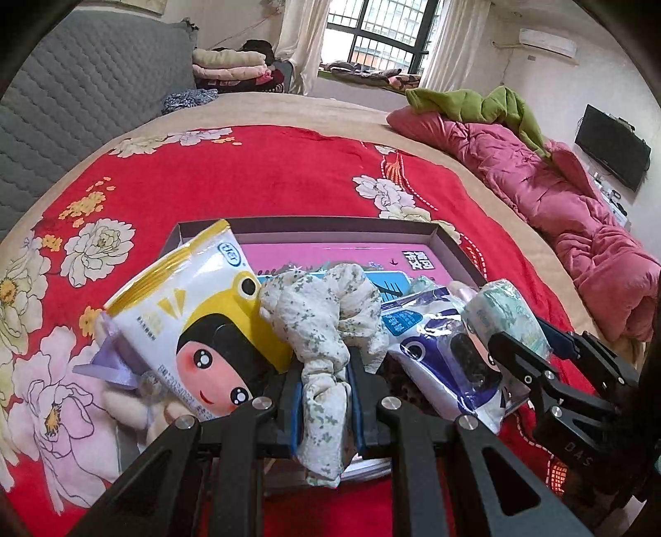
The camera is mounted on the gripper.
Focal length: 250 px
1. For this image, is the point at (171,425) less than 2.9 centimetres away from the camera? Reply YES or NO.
NO
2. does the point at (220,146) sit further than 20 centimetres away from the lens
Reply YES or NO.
YES
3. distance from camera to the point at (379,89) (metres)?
2.10 metres
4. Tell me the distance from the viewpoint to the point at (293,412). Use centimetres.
8 centimetres
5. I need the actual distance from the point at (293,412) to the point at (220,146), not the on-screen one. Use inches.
19 inches
